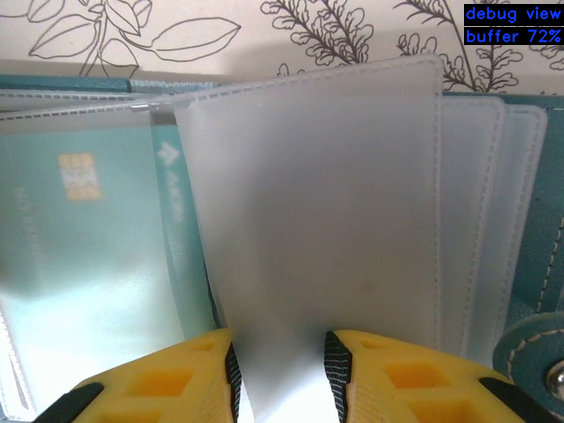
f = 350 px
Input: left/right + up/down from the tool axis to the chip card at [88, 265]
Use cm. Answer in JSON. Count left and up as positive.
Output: {"left_cm": 4.9, "up_cm": 2.4}
